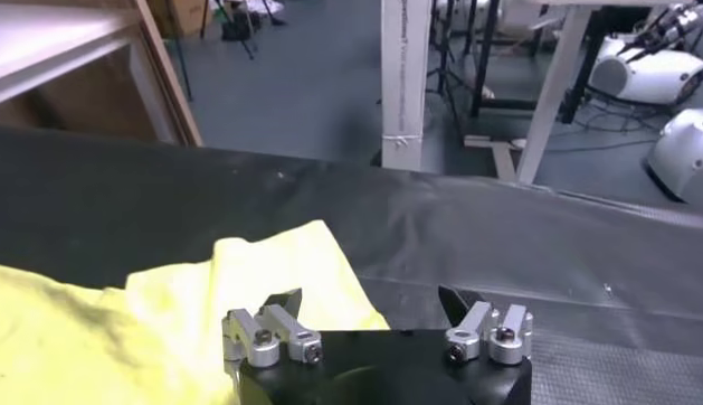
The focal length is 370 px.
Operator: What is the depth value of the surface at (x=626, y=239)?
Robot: Roughly 29.1 centimetres
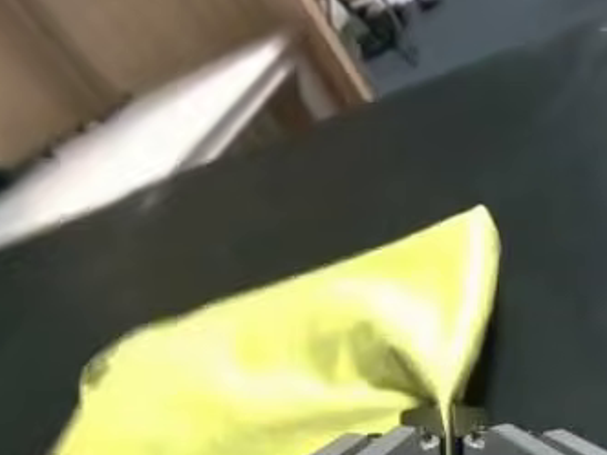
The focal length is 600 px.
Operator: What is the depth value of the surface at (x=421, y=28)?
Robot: Roughly 360.0 centimetres
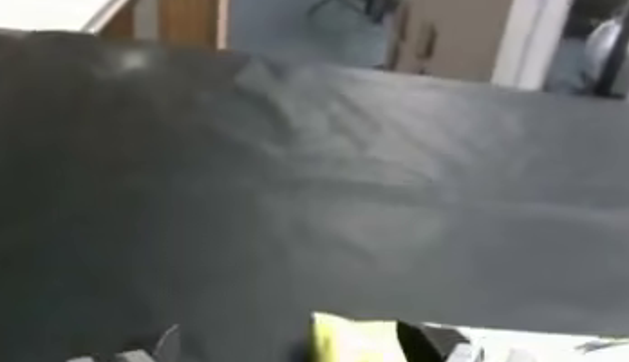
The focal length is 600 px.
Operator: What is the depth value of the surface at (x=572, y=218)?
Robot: Roughly 39.7 centimetres
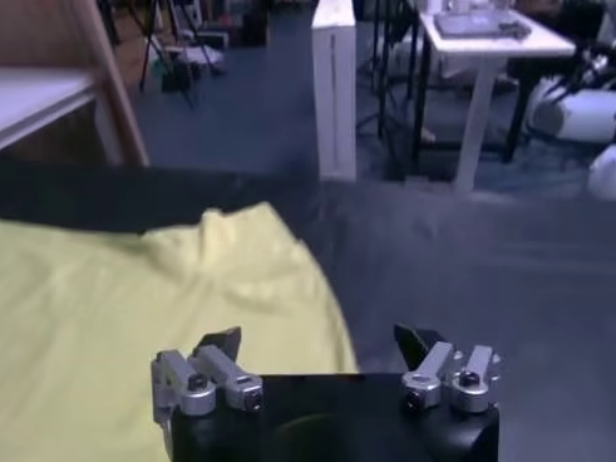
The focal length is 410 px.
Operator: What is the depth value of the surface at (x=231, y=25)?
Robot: Roughly 490.8 centimetres
